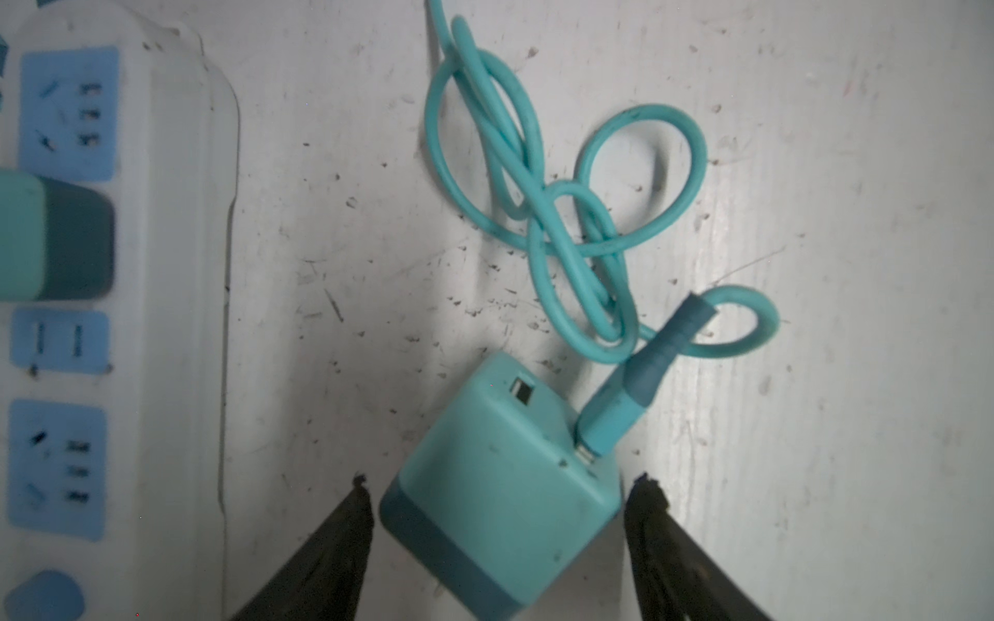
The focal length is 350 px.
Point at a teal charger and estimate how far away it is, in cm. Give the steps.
Position in the image: (495, 505)
Opposite edges: (432, 426), (573, 558)
Size in the image = sqrt((573 - 432)**2 + (558 - 426)**2) = 193 px
Real size ~ 3.9 cm
Depth = focal length * real size / size in the image = 350 * 3.9 / 193 = 7.1 cm
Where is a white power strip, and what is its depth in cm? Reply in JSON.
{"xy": [112, 406], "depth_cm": 9.2}
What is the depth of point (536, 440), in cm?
7.2
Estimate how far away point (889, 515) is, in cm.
9.0
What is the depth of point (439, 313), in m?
0.11
